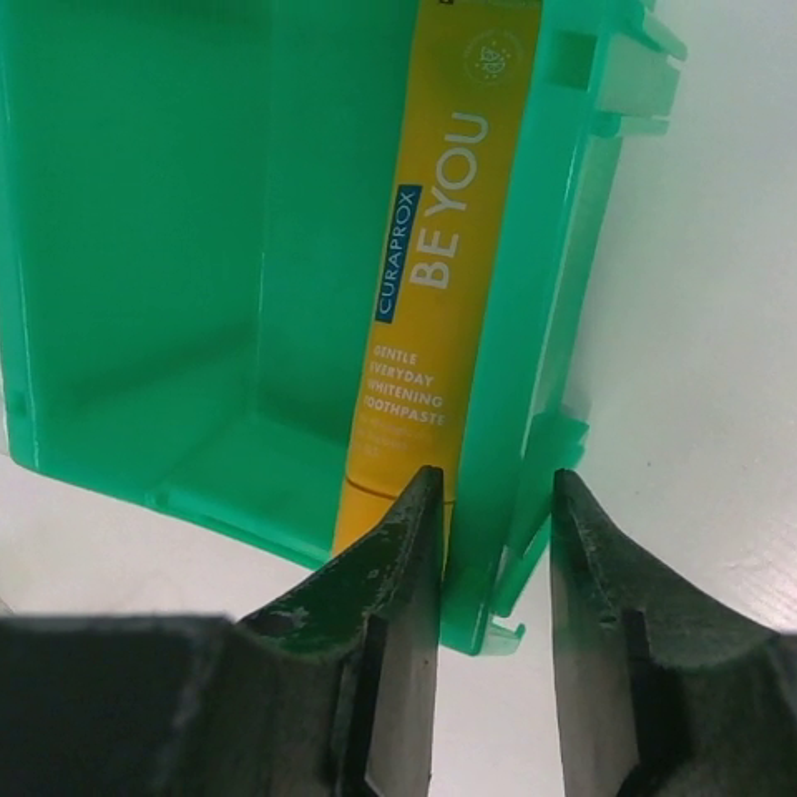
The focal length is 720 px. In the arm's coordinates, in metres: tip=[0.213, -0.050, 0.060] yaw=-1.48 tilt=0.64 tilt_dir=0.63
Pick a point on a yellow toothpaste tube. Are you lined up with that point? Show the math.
Yellow toothpaste tube: pixel (474, 34)
Where the gripper would land if it went straight down: (568, 398)
Error right in the image ≈ -0.013 m
Error up in the image ≈ 0.087 m
Image right, in the arm's axes = (cos(yaw), sin(yaw)) = (cos(-1.48), sin(-1.48)) = (0.091, -0.996)
Image up, in the arm's axes = (-sin(yaw), cos(yaw)) = (0.996, 0.091)
Move = error right · image right + error up · image up = -0.013 · (0.091, -0.996) + 0.087 · (0.996, 0.091) = (0.085, 0.021) m
Target = tip + move = (0.213, -0.050) + (0.085, 0.021) = (0.298, -0.029) m
Length of the move = √(0.085² + 0.021²) = 0.088 m
Lined up (within 0.02 m)? 0.088 ≥ 0.02, so no
